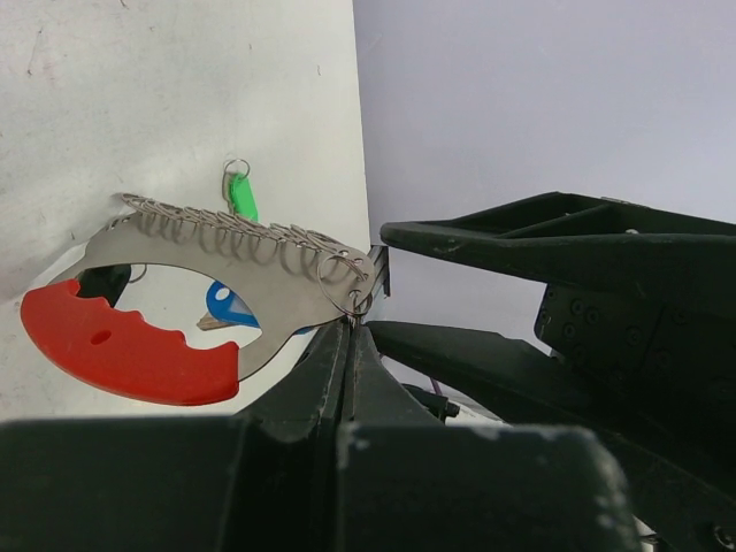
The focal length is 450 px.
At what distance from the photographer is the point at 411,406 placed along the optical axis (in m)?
0.08

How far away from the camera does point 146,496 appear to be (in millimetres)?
31

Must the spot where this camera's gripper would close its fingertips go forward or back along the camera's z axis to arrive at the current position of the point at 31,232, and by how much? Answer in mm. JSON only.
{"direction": "forward", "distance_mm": 38}

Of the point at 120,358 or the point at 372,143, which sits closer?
the point at 120,358

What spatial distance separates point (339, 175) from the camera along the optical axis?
1.650ft

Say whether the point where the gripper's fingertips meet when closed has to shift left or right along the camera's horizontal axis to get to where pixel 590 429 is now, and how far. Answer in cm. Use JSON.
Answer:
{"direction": "right", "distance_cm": 6.9}

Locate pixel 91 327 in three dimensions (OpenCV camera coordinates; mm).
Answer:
(-99, 17, 162)

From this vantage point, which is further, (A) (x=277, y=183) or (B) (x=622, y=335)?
(A) (x=277, y=183)

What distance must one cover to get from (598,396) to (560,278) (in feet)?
0.14

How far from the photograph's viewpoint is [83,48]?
7.86 inches

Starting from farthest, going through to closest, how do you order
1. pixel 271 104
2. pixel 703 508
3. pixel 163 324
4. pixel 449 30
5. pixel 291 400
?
pixel 449 30, pixel 271 104, pixel 163 324, pixel 703 508, pixel 291 400

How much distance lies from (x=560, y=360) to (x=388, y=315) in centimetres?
60.8

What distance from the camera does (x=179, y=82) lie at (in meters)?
0.26

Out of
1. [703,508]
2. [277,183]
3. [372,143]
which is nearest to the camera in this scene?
[703,508]

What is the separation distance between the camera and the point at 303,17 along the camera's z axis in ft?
1.25

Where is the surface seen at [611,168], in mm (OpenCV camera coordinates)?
(294, -135, 537)

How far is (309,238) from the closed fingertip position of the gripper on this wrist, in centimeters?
4.2

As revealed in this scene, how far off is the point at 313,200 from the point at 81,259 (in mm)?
271

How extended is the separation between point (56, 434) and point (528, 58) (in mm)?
579

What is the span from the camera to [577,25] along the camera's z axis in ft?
1.56

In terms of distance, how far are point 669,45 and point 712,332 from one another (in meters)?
0.48

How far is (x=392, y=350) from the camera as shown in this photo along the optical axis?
0.15 metres

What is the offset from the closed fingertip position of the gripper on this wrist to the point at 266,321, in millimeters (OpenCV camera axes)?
(-29, -3, 7)

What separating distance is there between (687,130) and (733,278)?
49.9cm

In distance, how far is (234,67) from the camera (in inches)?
11.89

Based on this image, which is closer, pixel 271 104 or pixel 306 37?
pixel 271 104

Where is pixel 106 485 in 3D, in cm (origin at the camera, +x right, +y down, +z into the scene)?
(-1.8, 1.4, 3.1)
